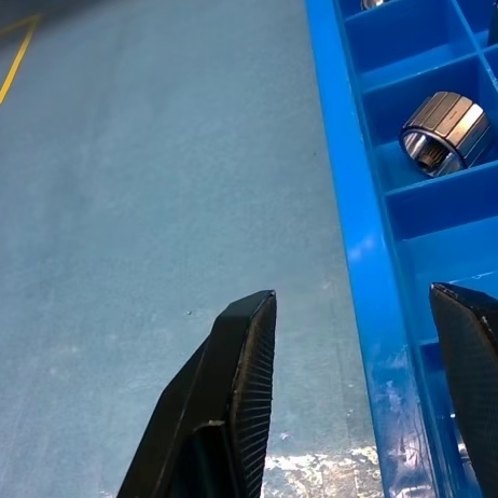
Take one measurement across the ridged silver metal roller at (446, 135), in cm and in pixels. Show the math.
Physical size ~ 3.4 cm
Endpoints: (417, 162), (479, 106)
Size in pixels = sqrt((479 - 417)**2 + (162 - 106)**2) = 84 px
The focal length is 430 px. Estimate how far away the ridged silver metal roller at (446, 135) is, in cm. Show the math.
Distance from the camera = focal length * physical size / size in pixels = 430 * 3.4 / 84 = 17.4 cm
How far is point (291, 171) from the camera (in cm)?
25.2
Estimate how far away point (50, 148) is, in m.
0.36
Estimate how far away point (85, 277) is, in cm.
27.1
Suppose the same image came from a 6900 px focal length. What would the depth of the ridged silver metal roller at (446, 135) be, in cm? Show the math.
Distance from the camera = focal length * physical size / size in pixels = 6900 * 3.4 / 84 = 279.3 cm
